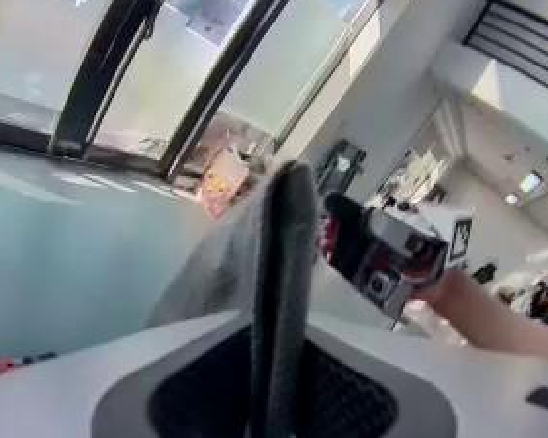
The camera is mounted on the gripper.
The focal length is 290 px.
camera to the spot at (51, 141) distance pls The camera is 151 cm from the spot at (51, 141).
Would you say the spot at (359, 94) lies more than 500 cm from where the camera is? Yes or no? no
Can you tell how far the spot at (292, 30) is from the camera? The camera is 196 cm from the spot at (292, 30).
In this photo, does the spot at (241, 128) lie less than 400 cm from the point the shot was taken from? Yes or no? yes
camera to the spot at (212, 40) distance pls The camera is 168 cm from the spot at (212, 40).
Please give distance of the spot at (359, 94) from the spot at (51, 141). That's roughly 247 cm.
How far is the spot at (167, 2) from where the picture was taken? Estimated at 134 cm.
